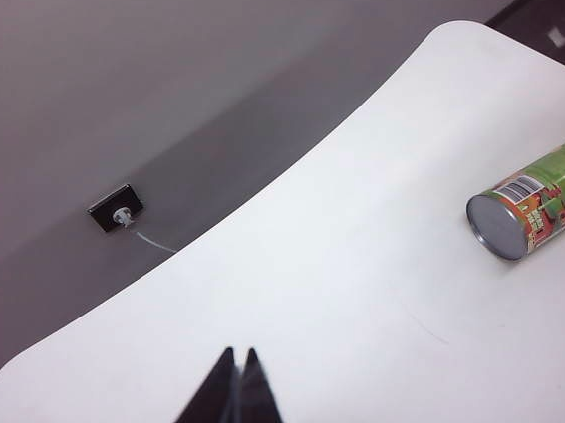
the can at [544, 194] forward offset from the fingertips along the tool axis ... 273 mm
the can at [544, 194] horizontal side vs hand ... right
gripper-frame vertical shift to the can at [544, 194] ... down: 116 mm
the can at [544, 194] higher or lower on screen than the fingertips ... higher
